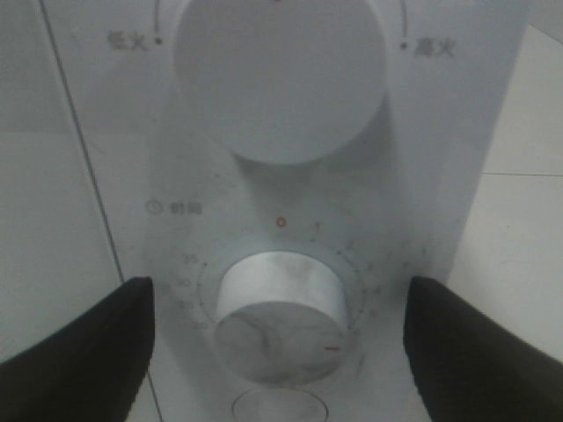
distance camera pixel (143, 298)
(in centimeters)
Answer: 10.8
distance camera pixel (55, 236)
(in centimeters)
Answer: 12.1
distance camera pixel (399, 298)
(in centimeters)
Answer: 12.8
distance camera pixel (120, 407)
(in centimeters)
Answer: 9.6
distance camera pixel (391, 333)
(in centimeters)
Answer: 13.7
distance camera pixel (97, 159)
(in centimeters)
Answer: 10.6
